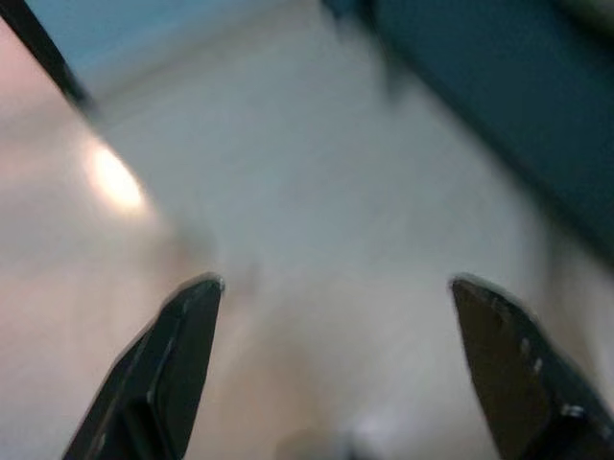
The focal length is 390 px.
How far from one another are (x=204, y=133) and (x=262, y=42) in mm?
222

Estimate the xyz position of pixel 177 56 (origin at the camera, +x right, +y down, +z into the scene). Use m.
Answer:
(-0.237, -0.313, 0.694)

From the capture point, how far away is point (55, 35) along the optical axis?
1.736 ft

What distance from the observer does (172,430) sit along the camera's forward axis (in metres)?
0.07

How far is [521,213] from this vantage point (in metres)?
0.69

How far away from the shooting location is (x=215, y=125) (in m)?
0.73

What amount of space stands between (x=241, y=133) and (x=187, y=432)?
68.9 centimetres

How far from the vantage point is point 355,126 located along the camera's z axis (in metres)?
0.75

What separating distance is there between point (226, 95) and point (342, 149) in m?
0.25

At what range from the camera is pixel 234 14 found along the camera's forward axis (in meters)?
0.69

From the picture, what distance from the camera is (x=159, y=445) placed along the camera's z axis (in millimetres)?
71

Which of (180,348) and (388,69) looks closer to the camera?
(180,348)

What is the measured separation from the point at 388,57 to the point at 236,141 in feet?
1.05

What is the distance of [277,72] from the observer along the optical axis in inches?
30.80

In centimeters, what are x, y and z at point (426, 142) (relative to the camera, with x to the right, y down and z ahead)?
(22.5, -17.0, 75.3)

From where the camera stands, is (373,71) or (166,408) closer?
(166,408)

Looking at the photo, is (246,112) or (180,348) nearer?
(180,348)

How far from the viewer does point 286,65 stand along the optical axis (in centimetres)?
78.9

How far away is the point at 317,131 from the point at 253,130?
11.9 cm

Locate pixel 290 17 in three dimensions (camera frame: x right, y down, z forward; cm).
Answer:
(-3.9, -41.4, 75.3)

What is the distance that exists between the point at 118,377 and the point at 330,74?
0.80 meters
